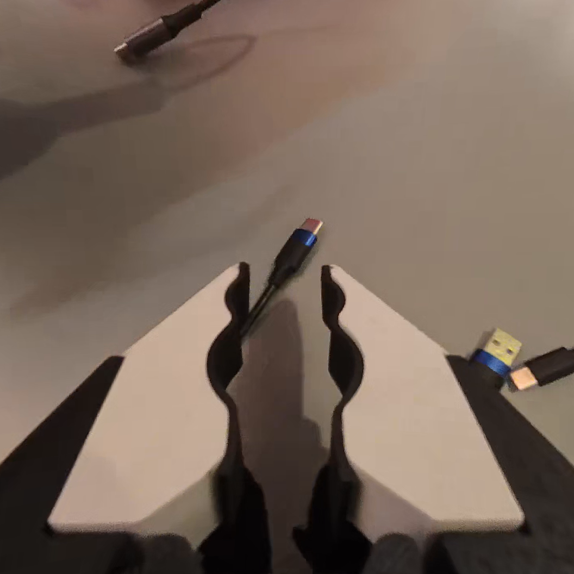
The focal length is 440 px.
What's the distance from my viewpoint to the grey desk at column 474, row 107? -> It's roughly 22.5 centimeters from the lens.
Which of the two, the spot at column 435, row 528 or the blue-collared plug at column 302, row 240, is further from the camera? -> The blue-collared plug at column 302, row 240 is further away.
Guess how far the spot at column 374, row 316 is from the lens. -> 10.7 centimeters or so.
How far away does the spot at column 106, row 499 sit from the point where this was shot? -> The camera is 6.4 centimeters from the spot at column 106, row 499.
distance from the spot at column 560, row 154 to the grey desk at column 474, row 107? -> That's roughly 4.8 centimeters.
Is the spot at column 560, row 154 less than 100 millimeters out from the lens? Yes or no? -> No.
